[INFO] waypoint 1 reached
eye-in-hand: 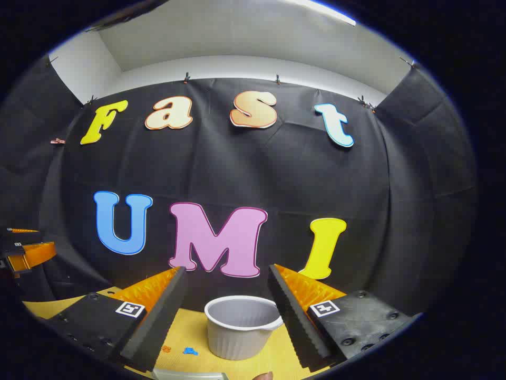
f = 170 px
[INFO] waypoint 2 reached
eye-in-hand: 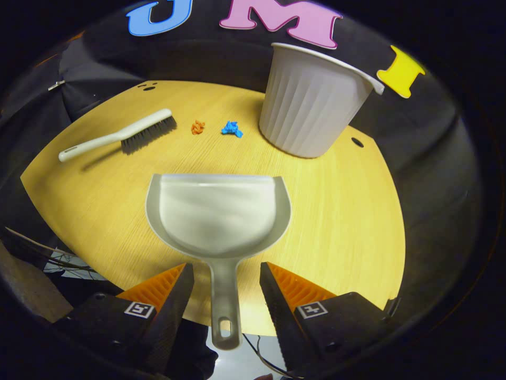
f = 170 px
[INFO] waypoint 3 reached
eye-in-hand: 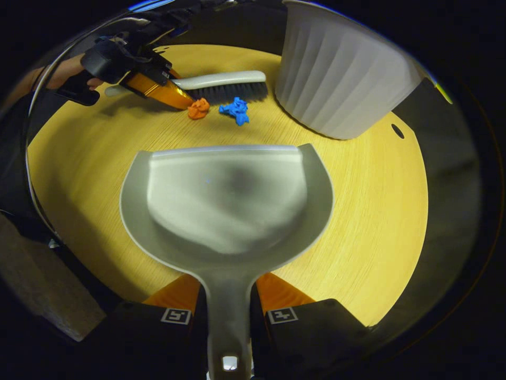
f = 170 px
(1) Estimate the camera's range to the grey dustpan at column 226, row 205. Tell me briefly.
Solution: 17.5 cm, roughly.
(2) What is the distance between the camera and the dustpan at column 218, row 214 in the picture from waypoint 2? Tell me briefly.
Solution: It's roughly 23.5 cm from the lens.
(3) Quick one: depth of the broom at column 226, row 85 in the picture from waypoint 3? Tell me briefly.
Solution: The broom at column 226, row 85 in the picture from waypoint 3 sits about 21.3 cm away.
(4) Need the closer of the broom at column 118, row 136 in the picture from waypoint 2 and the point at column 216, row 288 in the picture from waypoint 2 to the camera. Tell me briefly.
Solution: The point at column 216, row 288 in the picture from waypoint 2 is the nearer one.
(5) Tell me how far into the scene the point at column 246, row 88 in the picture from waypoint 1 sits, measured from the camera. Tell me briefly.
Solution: Approximately 76.1 cm.
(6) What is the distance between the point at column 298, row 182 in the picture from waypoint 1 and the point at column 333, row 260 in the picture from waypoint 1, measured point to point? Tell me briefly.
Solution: Roughly 39.9 cm.
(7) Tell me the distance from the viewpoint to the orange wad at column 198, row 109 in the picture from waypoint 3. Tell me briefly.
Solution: The depth is 22.0 cm.
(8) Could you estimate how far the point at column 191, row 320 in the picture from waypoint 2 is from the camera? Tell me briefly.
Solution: Maybe 14.1 cm.
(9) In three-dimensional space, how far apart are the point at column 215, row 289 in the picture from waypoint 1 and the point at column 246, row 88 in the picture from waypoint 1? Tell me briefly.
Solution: Estimated: 110.8 cm.
